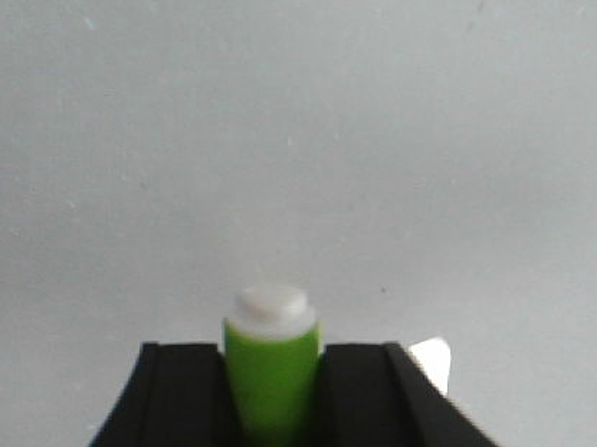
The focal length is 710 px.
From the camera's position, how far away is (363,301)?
6.07 inches

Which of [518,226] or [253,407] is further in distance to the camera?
[518,226]

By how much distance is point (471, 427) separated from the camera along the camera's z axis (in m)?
0.091

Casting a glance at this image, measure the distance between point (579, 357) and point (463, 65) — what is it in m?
0.068

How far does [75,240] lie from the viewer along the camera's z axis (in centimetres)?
14.7

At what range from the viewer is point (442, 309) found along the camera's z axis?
15.6cm

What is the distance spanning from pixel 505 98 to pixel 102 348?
0.327 feet

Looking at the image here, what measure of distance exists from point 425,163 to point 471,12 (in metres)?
0.031

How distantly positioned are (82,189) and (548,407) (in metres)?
0.112

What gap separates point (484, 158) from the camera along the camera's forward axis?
5.92 inches

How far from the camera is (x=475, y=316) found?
156 mm

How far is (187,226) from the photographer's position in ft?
0.486

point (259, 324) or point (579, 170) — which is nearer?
point (259, 324)

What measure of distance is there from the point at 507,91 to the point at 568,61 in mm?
14

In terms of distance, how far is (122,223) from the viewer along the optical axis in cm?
14.7

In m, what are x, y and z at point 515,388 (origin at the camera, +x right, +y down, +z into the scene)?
(0.047, 0.036, 0.160)

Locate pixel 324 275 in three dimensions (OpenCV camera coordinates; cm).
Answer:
(0.6, 1.1, 15.3)

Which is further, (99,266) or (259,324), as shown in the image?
(99,266)

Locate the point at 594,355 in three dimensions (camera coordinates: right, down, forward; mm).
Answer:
(64, 29, 160)

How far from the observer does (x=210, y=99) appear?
0.144m

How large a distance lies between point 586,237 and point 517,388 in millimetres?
36
